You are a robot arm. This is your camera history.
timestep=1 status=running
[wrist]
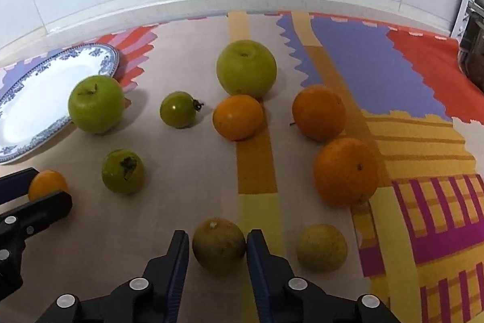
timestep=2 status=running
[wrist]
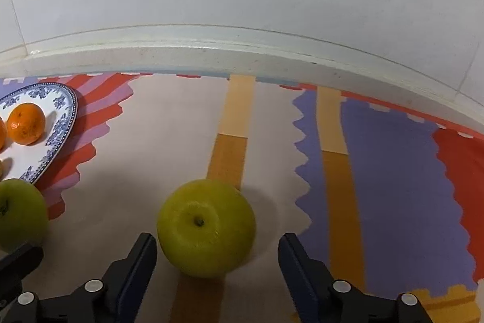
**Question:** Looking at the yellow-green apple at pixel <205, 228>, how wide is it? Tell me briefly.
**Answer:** Approximately 4.6cm.

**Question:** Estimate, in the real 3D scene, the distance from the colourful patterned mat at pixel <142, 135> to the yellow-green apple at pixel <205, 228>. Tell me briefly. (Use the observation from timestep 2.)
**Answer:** 12.6cm or so.

